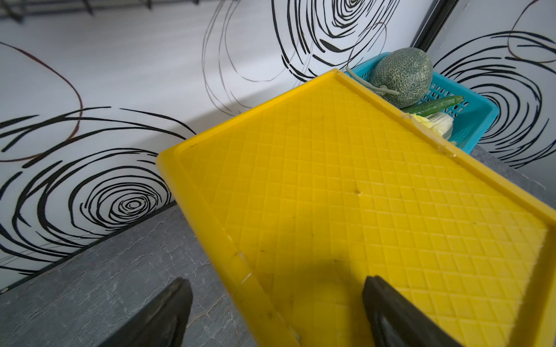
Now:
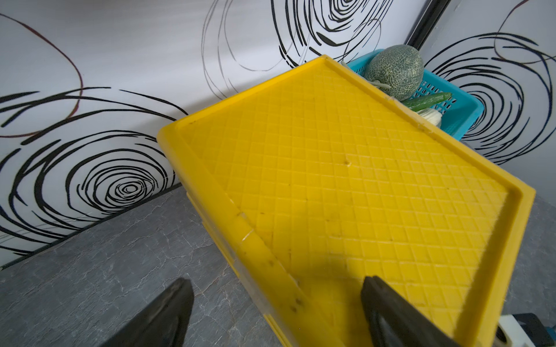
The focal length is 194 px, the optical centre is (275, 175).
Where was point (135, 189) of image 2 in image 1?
[139, 205]
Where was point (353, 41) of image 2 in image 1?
[357, 46]
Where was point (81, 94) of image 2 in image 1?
[81, 115]
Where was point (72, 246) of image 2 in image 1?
[76, 265]
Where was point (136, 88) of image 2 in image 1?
[136, 105]
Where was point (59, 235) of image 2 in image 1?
[64, 253]
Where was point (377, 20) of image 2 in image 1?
[382, 23]
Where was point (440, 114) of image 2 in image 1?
[451, 119]
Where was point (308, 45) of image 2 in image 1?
[312, 53]
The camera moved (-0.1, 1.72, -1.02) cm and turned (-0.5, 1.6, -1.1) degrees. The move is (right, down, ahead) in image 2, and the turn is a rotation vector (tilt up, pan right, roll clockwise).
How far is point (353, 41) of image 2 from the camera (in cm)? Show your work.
Same point in image 1: (357, 46)
Lens distortion: small, but non-square pixels can throw off triangulation
Estimated depth ≈ 42.8 cm
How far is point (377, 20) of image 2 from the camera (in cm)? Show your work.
Same point in image 1: (382, 23)
Lens distortion: small, but non-square pixels can throw off triangulation
Estimated depth ≈ 42.8 cm
